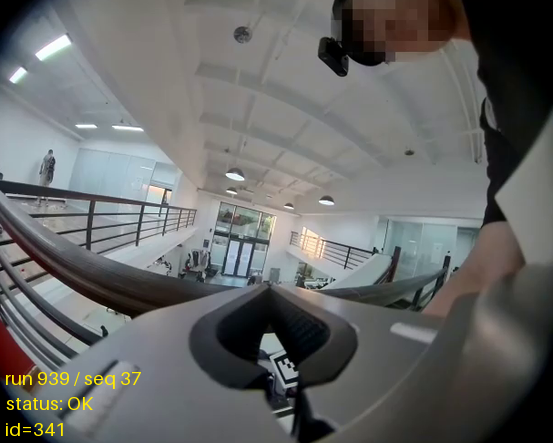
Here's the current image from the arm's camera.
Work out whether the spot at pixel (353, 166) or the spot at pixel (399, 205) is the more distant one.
spot at pixel (353, 166)
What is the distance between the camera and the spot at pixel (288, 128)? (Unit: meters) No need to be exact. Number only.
2.9
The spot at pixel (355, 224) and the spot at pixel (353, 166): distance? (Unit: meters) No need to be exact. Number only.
1.9
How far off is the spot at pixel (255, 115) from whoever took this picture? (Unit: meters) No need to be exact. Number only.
2.6
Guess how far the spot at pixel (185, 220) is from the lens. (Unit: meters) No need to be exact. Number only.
4.6
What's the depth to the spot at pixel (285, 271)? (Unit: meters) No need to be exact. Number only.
7.6
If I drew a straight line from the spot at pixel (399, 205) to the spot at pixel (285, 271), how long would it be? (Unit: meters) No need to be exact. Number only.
6.3
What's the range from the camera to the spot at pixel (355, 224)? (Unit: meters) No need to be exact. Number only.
4.2
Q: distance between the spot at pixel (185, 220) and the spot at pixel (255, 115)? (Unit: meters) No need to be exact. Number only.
4.3
